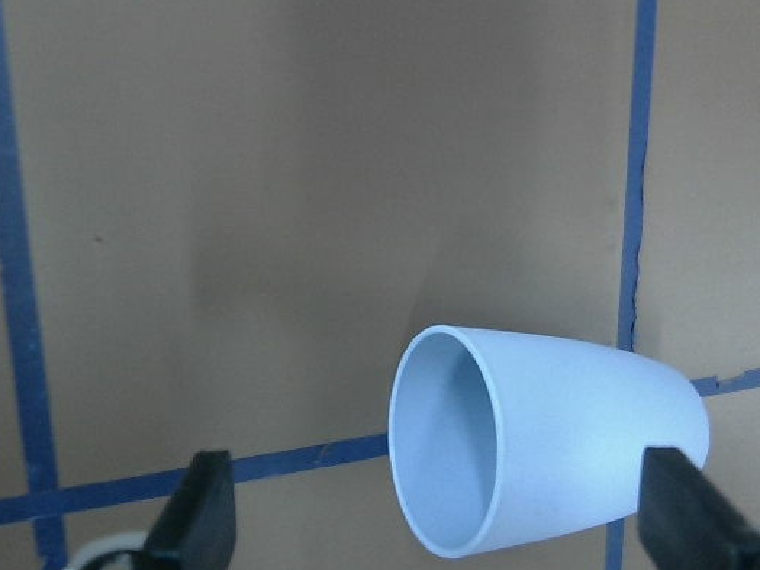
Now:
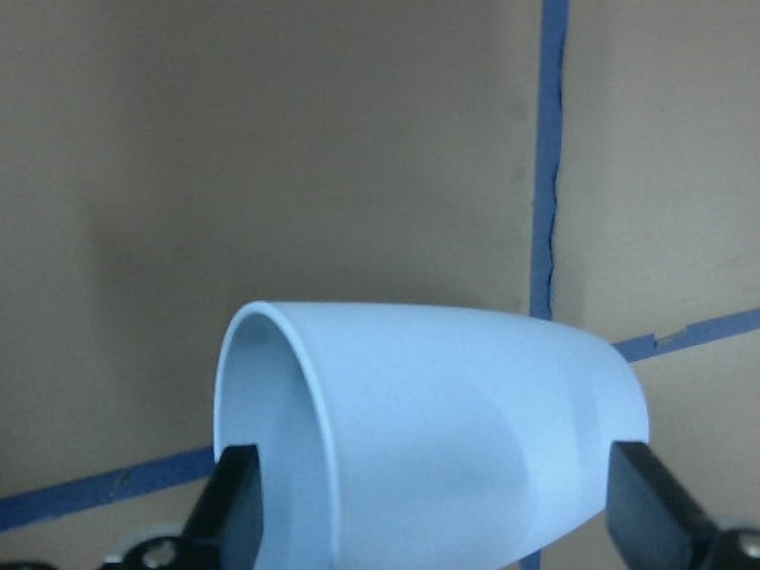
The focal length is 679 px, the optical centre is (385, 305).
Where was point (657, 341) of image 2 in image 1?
[719, 382]
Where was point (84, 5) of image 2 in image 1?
[339, 137]
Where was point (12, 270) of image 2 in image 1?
[278, 301]
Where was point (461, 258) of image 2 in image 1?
[567, 308]
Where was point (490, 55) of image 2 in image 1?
[592, 165]
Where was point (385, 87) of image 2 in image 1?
[519, 187]
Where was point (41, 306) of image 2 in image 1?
[291, 325]
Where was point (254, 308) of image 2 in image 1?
[438, 329]
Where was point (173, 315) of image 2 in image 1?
[370, 337]
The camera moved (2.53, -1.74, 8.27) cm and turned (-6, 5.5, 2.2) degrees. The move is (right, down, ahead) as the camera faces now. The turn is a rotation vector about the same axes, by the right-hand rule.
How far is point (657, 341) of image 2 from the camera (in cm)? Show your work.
Match in image 1: (719, 382)
Lens distortion: small
Without the rotation = (719, 382) rotated by (6, -5.5, -2.2) degrees = (641, 298)
Parallax in y = 298 - 341 = -43 px
Pixels from centre = 298 - 305 = -7 px
Depth = (focal length × move down - pixels from centre × move ahead) / parallax = (679 × (-1.74) - (-7) × 8.27) / (-43) = (-1181.46 - (-57.89)) / (-43) = -1123.57 / (-43) = 26.1 cm
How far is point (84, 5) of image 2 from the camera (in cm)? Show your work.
Match in image 1: (339, 137)
Lens distortion: small
Without the rotation = (339, 137) rotated by (6, -5.5, -2.2) degrees = (262, 60)
Parallax in x = 262 - 84 = 178 px
Pixels from centre = 262 - 385 = -123 px
Depth = (focal length × move right - pixels from centre × move ahead) / parallax = (679 × 2.53 - (-123) × 8.27) / 178 = (1717.87 - (-1017.21)) / 178 = 2735.08 / 178 = 15.4 cm
